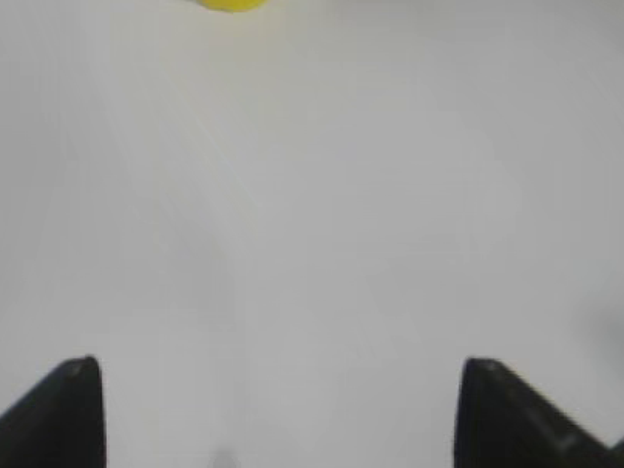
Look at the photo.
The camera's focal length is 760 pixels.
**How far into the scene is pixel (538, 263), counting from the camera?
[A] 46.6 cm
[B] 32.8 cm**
[B]

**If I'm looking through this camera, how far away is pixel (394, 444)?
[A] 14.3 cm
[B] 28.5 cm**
[B]

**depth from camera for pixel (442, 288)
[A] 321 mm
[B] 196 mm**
[A]

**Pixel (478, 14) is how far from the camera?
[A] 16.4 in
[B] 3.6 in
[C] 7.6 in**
[A]

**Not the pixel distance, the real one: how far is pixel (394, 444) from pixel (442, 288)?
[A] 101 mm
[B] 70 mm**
[B]

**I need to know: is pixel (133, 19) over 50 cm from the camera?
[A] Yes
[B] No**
[B]

